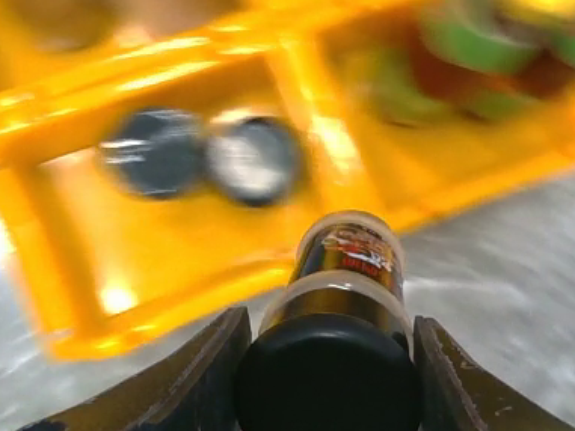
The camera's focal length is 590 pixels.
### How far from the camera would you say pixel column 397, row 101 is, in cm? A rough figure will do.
The depth is 32 cm.

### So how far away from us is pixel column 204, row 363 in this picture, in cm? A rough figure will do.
About 11 cm from the camera.

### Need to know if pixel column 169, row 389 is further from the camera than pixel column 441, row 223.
no

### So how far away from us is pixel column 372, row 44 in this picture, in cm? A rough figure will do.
Approximately 37 cm.

